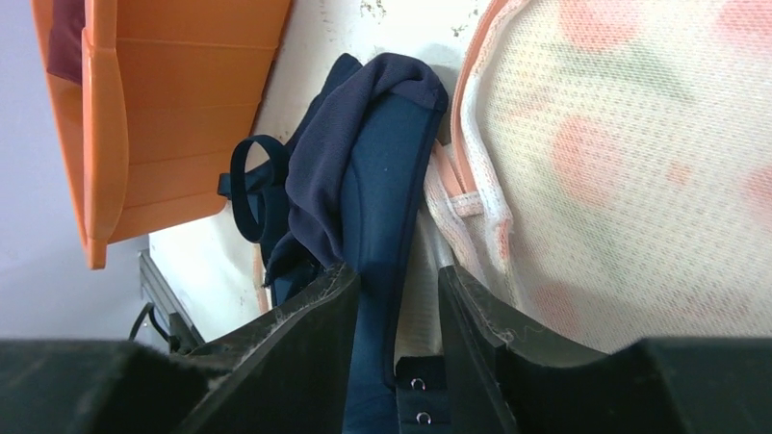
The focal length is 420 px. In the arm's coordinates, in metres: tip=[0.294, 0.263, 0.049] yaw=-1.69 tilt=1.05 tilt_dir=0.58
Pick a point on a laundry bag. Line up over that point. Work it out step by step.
Laundry bag: at (622, 177)
Where the gripper would land: (396, 271)
Error right in the image ≈ 0.060 m
Error up in the image ≈ 0.034 m
Image right, in the arm's axes = (cos(yaw), sin(yaw)) = (cos(-1.69), sin(-1.69)) = (-0.119, -0.993)
Image up, in the arm's axes = (-sin(yaw), cos(yaw)) = (0.993, -0.119)
Move = error right × image right + error up × image up = 0.060 × (-0.119, -0.993) + 0.034 × (0.993, -0.119) = (0.027, -0.064) m
New position = tip + move = (0.294, 0.263) + (0.027, -0.064) = (0.321, 0.199) m
Length of the move = √(0.027² + (-0.064)²) = 0.069 m
Lined up before the move (within 0.02 m)? 0.069 ≥ 0.02, so no
